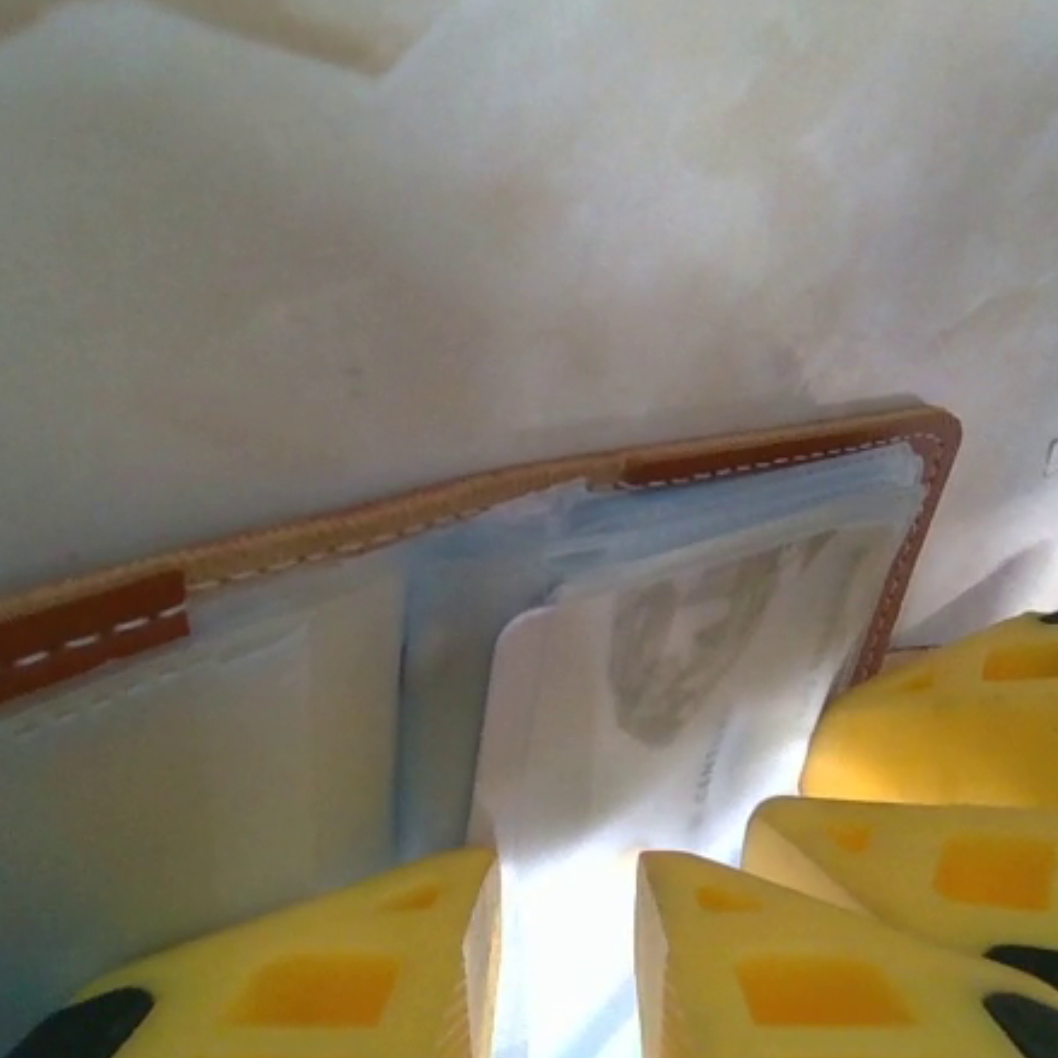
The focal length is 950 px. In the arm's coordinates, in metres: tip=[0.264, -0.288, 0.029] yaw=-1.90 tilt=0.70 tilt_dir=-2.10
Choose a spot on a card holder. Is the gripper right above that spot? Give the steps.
Card holder: at (90, 770)
Spot straight below the gripper: (534, 858)
Gap right in the image ≈ -0.034 m
Gap up in the image ≈ 0.033 m
Image right, in the arm's axes = (cos(yaw), sin(yaw)) = (cos(-1.90), sin(-1.90)) = (-0.323, -0.946)
Image up, in the arm's axes = (-sin(yaw), cos(yaw)) = (0.946, -0.323)
Move = gap right * image right + gap up * image up = -0.034 * (-0.323, -0.946) + 0.033 * (0.946, -0.323) = (0.042, 0.022) m
New position = tip + move = (0.264, -0.288) + (0.042, 0.022) = (0.306, -0.266) m
Length of the move = sqrt(0.042^2 + 0.022^2) = 0.047 m
Lined up (within 0.02 m)? 0.047 >= 0.02, so no
